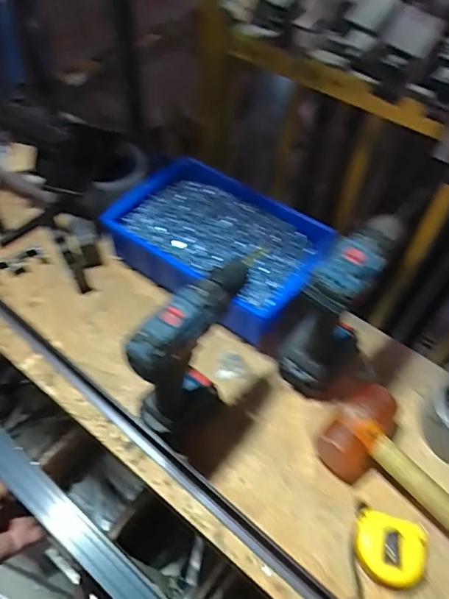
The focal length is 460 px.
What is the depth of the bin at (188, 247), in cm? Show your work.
Endpoints: (132, 188), (298, 293)
True span ≈ 30.3 cm
Apparent span = sqrt((298 - 132)^2 + (293 - 188)^2) = 196 px
Depth = focal length * true span / apparent span = 460 * 30.3 / 196 = 71.1 cm
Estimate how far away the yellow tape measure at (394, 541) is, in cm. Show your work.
Endpoints: (360, 503), (416, 585)
True span ≈ 10.6 cm
Apparent span = sqrt((416 - 360)^2 + (585 - 503)^2) = 99 px
Depth = focal length * true span / apparent span = 460 * 10.6 / 99 = 49.3 cm
